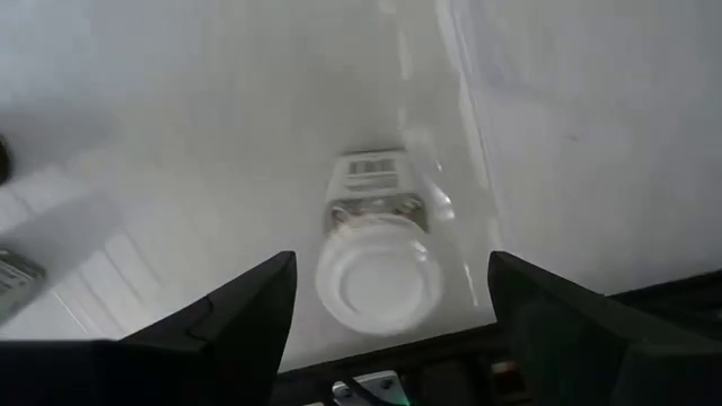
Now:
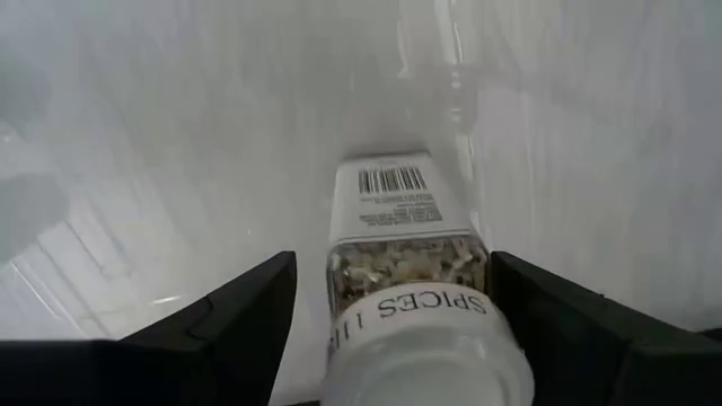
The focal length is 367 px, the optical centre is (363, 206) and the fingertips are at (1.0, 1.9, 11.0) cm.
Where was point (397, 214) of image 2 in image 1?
[370, 185]
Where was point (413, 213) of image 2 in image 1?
[381, 184]
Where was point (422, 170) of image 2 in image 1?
[395, 160]
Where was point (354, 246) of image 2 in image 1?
[341, 202]
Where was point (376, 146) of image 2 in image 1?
[365, 144]
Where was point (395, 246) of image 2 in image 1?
[366, 201]
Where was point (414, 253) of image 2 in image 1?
[378, 204]
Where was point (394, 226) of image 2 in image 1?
[367, 190]
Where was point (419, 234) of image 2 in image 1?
[383, 194]
